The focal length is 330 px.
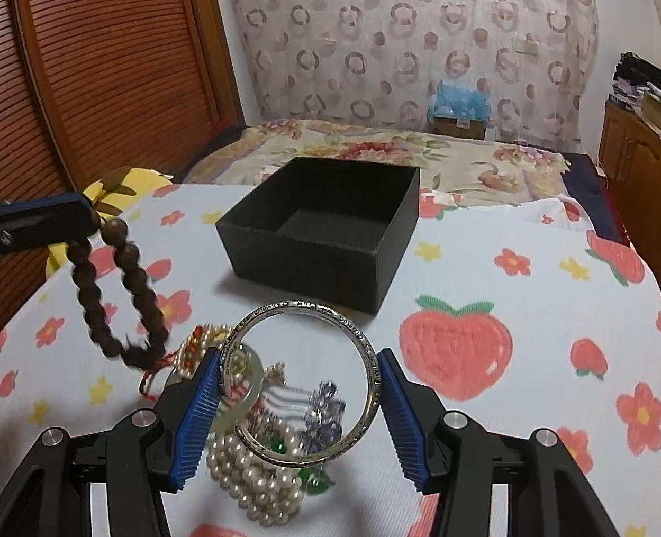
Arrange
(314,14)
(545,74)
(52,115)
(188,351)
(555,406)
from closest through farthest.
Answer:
(555,406) → (188,351) → (52,115) → (545,74) → (314,14)

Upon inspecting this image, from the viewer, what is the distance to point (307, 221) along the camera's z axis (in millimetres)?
324

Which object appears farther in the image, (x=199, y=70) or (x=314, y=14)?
(x=314, y=14)

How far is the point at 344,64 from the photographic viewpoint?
1.78 meters

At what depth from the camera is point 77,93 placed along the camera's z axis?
0.63 meters

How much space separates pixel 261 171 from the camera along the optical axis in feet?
3.43

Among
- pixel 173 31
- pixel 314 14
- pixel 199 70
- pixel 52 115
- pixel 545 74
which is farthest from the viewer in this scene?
pixel 314 14

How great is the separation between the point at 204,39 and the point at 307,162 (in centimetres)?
121.7

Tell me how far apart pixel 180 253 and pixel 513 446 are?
327 mm

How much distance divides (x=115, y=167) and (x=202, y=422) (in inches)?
41.44

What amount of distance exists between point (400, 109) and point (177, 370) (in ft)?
6.82

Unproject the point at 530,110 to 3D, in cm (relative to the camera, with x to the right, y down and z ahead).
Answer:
(122.2, -93.8, 151.8)

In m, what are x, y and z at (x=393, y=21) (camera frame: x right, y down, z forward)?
(0.410, -1.452, 1.498)

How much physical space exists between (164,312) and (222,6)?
238.7cm

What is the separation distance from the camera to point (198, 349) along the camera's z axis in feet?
0.66

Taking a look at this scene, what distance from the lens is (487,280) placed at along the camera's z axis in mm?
239

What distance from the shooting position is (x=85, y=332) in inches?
9.40

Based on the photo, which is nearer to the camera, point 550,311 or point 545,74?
point 550,311

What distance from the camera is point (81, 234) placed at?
0.353 ft

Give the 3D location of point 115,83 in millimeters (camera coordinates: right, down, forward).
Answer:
(-664, -600, 741)

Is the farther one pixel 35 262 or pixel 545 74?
pixel 545 74

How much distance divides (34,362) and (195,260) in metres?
0.20

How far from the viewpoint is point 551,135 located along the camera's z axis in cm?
152.9
